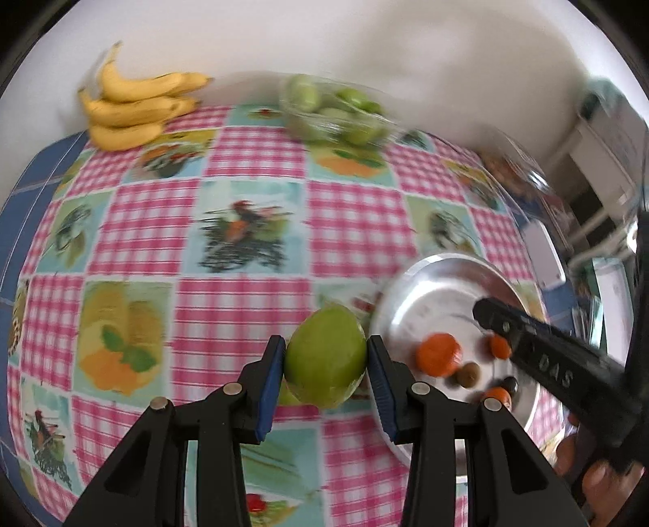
Check: the large green fruit seen at [325, 357] nearer than 7.7 centimetres to camera? Format: JSON
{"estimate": false}

Tell me the distance from the viewpoint to the bowl seen at [422, 292]. (Unit: cm) Format: JSON
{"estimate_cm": 23.6}

Which of pixel [235, 326] and the checked tablecloth seen at [357, 219] is at the front, depth-wise? Format: JSON
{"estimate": "pixel [235, 326]"}

